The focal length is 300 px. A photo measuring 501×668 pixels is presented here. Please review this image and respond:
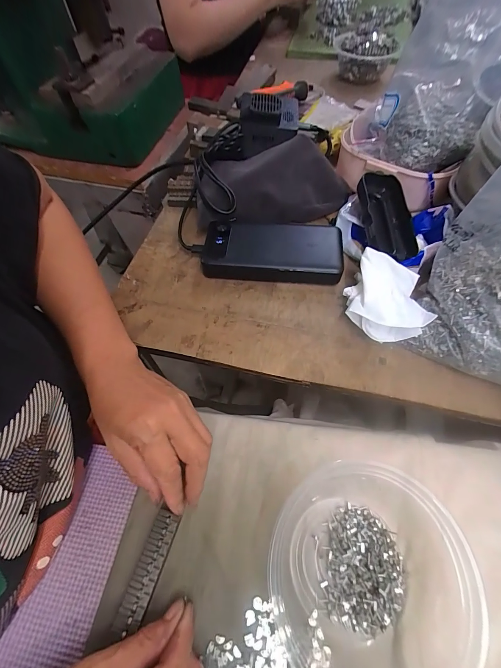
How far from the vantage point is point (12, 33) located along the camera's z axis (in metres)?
0.433

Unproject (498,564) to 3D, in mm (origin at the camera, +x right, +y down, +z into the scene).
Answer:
(199, 185, 240)

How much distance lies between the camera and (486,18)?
0.950 ft

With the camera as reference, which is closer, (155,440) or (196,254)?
(155,440)

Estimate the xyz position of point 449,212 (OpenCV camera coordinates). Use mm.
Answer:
(214, -130, 320)

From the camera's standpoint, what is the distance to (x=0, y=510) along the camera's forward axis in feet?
0.600

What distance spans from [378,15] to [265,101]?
1.974 ft

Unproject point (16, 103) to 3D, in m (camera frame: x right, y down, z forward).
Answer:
(-0.398, -0.393, 0.510)

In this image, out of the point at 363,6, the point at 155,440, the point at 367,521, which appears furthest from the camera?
the point at 363,6

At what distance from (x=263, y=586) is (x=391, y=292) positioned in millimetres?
269

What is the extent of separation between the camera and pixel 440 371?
11.15 inches

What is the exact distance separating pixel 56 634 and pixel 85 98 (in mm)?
631

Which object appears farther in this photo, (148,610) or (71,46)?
(71,46)

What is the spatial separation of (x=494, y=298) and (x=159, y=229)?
369mm

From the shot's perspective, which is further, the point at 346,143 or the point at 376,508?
the point at 346,143

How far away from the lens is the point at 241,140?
0.358 m

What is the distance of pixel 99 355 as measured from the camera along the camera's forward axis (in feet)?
0.837

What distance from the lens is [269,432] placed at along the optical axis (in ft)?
0.938

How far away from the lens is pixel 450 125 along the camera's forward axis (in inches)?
13.41

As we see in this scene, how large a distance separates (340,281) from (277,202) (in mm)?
124

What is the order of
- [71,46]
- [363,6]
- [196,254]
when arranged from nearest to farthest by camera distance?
[196,254], [71,46], [363,6]

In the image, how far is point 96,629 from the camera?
0.213 m

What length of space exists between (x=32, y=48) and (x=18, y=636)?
69.0 centimetres
